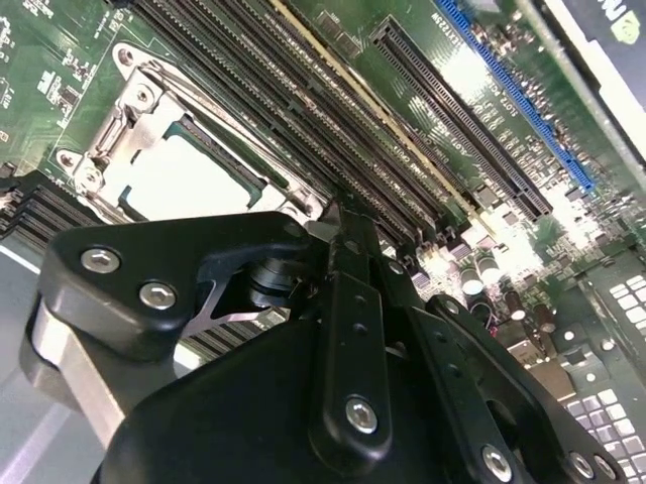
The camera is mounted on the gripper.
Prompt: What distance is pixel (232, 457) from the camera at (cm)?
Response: Approximately 5.5 cm.

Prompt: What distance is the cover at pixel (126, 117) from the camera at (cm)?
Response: Approximately 14.8 cm.

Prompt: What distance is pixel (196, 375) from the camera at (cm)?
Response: Approximately 6.4 cm.

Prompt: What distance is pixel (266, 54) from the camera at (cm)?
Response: Approximately 13.3 cm.

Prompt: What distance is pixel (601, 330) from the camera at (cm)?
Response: Approximately 16.3 cm.

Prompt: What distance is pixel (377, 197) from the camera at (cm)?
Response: Approximately 15.9 cm.

